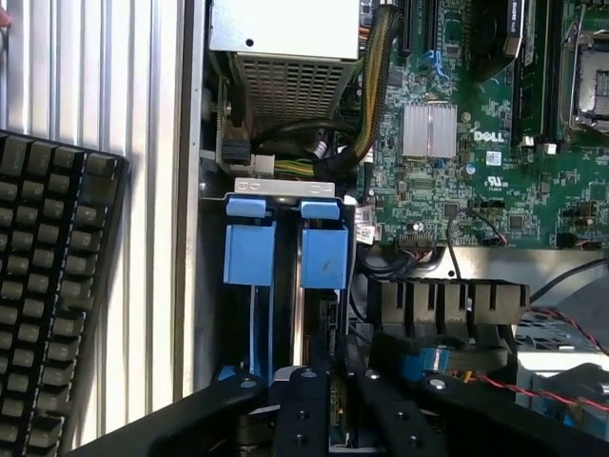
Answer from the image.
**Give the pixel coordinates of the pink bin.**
Not found

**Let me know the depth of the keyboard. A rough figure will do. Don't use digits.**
Two hundred eighty-six millimetres

